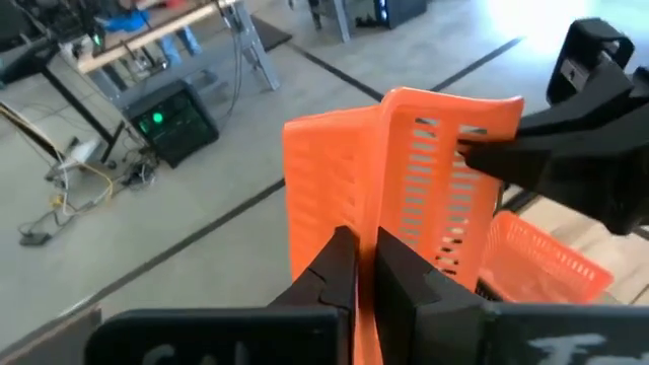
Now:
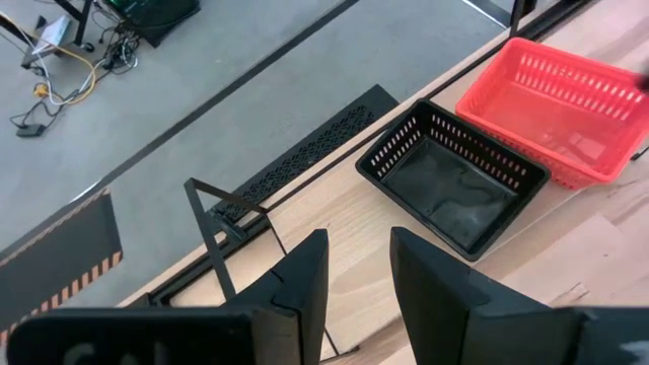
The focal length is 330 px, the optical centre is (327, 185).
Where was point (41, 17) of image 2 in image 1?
[75, 138]
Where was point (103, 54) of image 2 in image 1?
[124, 171]
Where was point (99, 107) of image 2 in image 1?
[110, 220]
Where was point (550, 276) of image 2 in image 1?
out of view
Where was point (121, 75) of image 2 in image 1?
[136, 191]
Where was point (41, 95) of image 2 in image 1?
[54, 205]
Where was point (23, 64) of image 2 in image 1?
[47, 176]
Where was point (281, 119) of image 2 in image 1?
[286, 240]
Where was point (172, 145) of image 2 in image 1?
[176, 261]
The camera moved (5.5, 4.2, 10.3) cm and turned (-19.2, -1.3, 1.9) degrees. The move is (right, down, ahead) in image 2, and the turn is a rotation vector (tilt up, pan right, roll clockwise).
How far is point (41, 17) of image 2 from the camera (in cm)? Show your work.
Same point in image 1: (75, 138)
Lens distortion: small
Corrected for the turn = (75, 138) rotated by (19.2, 1.3, -1.9) degrees = (57, 26)
Parallax in x = 57 - 41 = 16 px
Pixels from centre = 57 - 327 = -270 px
Depth = (focal length * move right - pixels from centre * move ahead) / parallax = (330 * 5.5 - (-270) * 10.3) / 16 = (1815 - (-2781)) / 16 = 4596 / 16 = 287.2 cm
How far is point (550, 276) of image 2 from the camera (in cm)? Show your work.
Same point in image 1: out of view, so can't triangulate
Depth by eye ~ 35.5 cm
